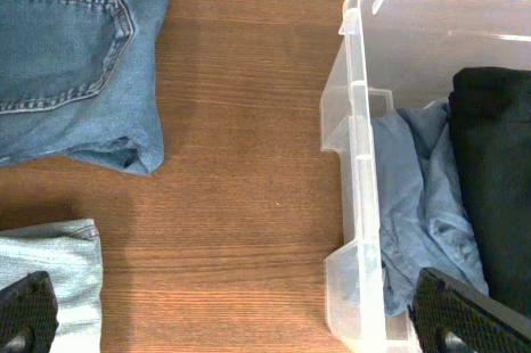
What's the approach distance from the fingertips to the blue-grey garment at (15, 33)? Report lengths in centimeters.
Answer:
About 28.6 centimeters, forward only.
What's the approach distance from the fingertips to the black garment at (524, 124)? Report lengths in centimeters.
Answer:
About 22.8 centimeters, forward only.
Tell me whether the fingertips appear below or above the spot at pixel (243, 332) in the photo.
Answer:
The fingertips appear above the spot at pixel (243, 332) in the photo.
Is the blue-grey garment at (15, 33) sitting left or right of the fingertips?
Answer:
Easy: left.
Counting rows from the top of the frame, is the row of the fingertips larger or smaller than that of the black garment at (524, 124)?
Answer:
The row number is larger for the fingertips.
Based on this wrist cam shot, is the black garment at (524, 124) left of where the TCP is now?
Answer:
no
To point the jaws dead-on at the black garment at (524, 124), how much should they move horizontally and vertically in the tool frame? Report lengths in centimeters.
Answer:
Shift 24.7 centimeters right and 4.1 centimeters down.
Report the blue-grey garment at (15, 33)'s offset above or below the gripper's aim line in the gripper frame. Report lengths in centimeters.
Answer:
Move the gripper 2.6 centimeters up.
